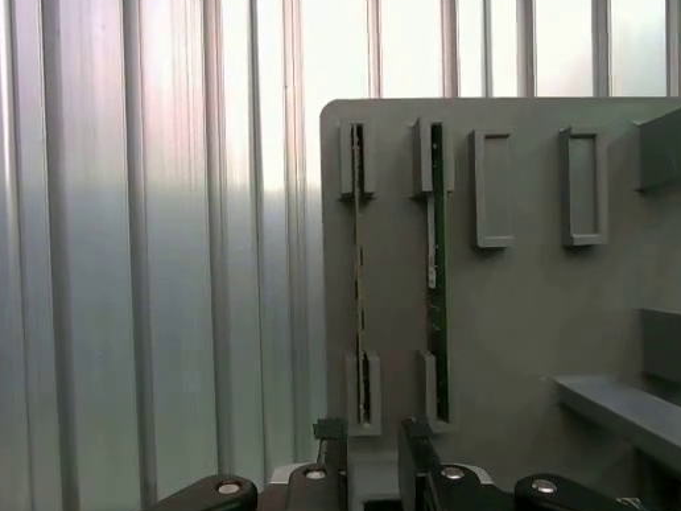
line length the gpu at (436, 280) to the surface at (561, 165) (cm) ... 9
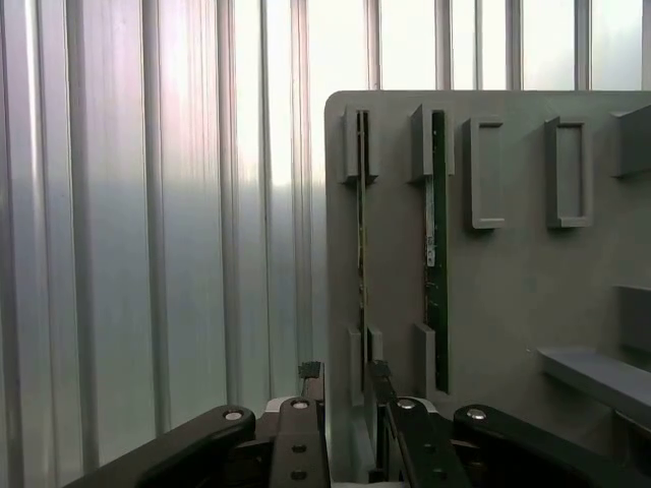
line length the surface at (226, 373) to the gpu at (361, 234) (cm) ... 11
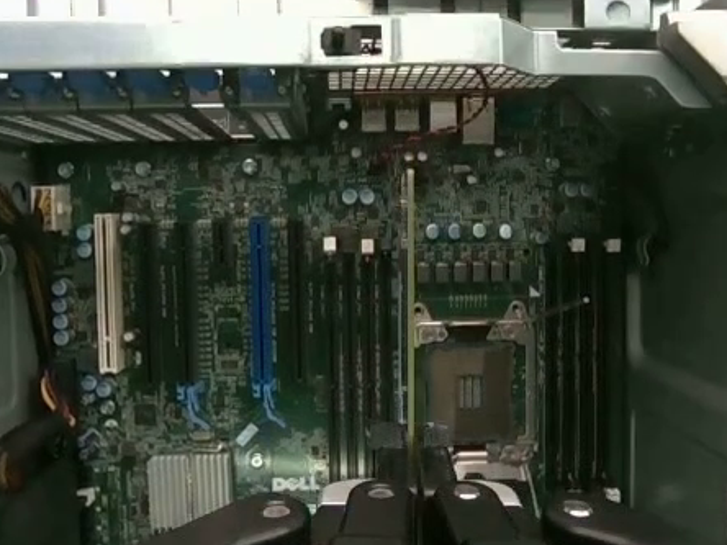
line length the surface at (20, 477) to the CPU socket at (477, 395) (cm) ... 23
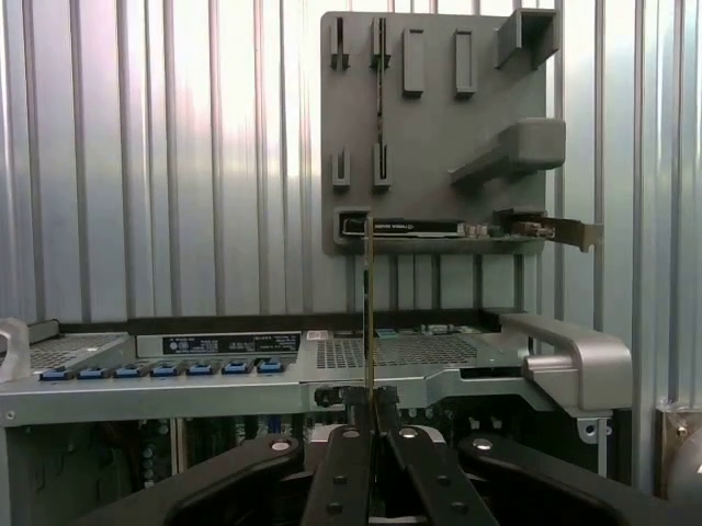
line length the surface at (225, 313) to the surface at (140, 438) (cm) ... 13
